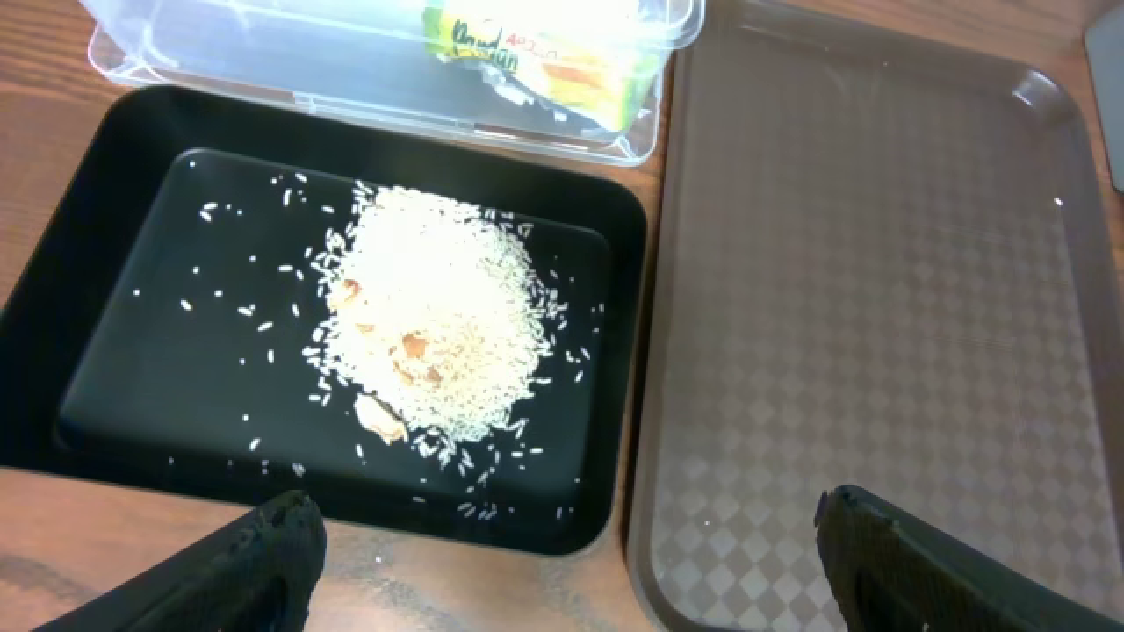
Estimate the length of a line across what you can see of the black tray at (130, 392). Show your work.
Actual size ≈ 27.1 cm
Edges: (29, 266), (628, 365)
Size in pixels = sqrt((628 - 29)^2 + (365 - 266)^2) = 607 px
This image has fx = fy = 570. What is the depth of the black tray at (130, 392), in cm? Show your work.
Depth = focal length * actual size / size in pixels = 570 * 27.1 / 607 = 25.4 cm
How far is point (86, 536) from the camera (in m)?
0.253
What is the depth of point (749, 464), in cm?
30.4
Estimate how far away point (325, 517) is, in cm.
24.5
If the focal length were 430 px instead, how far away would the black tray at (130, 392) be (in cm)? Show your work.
Depth = focal length * actual size / size in pixels = 430 * 27.1 / 607 = 19.2 cm
